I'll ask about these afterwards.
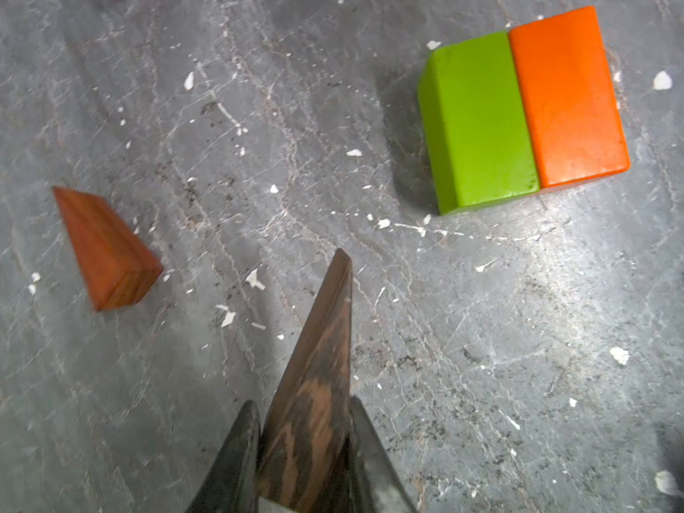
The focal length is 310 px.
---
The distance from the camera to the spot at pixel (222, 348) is 0.159 m.
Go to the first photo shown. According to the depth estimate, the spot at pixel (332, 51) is 0.157 m from the camera.
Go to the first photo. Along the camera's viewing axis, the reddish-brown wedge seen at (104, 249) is 0.133 m out.
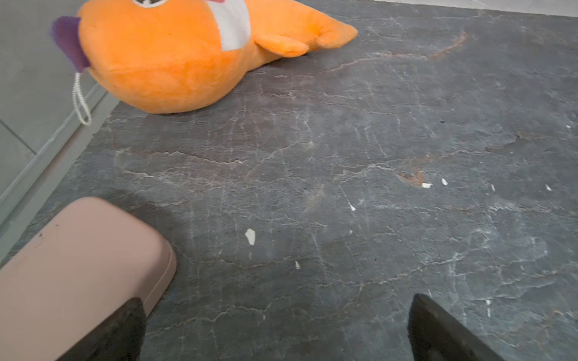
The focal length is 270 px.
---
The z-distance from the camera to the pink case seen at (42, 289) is 0.125 m.
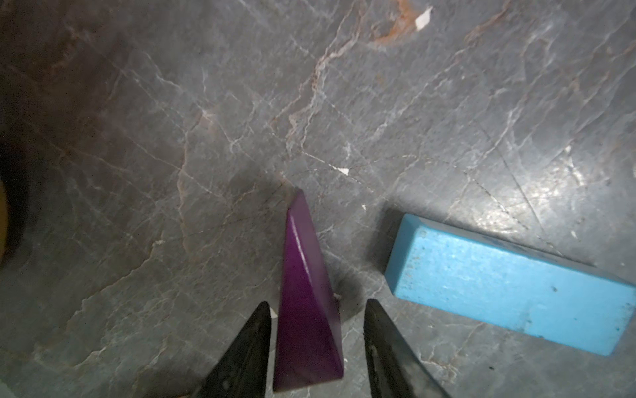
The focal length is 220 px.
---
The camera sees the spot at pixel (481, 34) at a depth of 0.079 m.
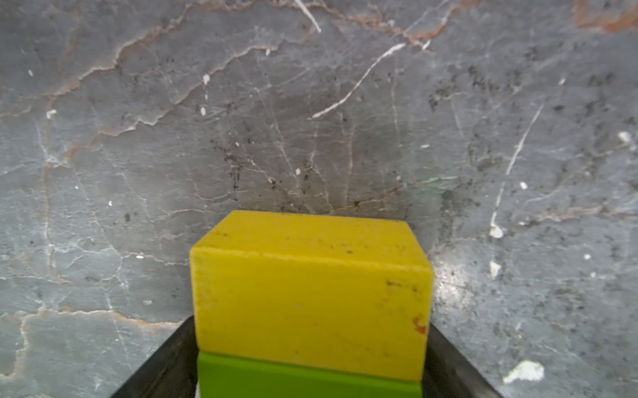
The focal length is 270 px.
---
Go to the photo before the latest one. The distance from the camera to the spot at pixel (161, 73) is 0.087 m.
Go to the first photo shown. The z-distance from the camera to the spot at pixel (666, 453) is 0.151 m.
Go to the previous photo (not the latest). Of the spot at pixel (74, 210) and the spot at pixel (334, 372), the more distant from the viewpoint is the spot at pixel (74, 210).
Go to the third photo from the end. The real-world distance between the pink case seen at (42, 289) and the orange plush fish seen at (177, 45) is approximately 0.143 m.
